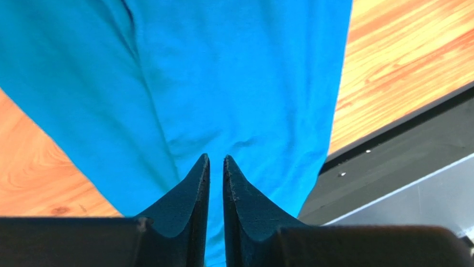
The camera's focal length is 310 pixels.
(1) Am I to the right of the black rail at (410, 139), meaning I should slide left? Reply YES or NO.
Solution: NO
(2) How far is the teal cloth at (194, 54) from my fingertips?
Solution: Approximately 0.075 metres
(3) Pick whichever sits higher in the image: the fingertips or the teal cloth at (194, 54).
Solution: The teal cloth at (194, 54)
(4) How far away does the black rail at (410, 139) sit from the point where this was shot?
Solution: Approximately 0.325 metres
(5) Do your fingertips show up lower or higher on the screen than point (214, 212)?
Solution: Higher
